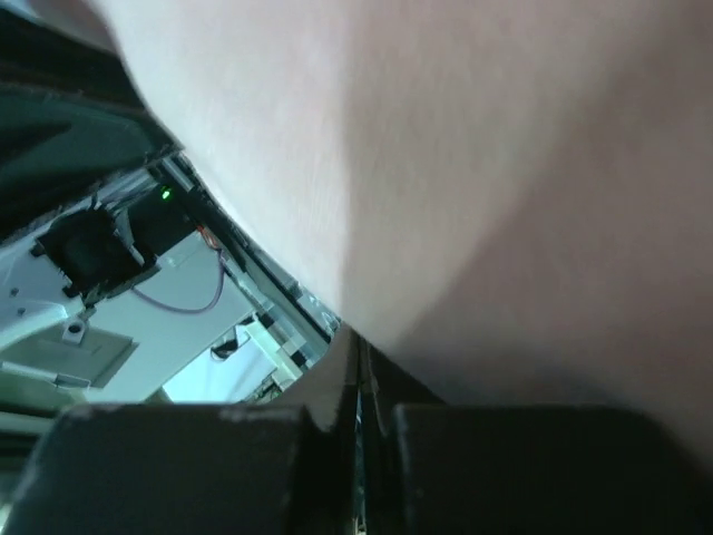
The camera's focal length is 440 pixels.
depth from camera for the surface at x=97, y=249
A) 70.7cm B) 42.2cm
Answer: B
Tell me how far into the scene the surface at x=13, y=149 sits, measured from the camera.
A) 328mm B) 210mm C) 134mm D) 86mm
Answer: C
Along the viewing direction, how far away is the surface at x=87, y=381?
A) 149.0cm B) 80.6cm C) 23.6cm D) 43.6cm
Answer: B
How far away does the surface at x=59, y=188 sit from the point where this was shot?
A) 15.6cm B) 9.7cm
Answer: A
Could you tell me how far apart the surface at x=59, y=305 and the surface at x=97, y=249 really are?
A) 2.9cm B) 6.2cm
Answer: B
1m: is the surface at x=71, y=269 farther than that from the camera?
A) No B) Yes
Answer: A
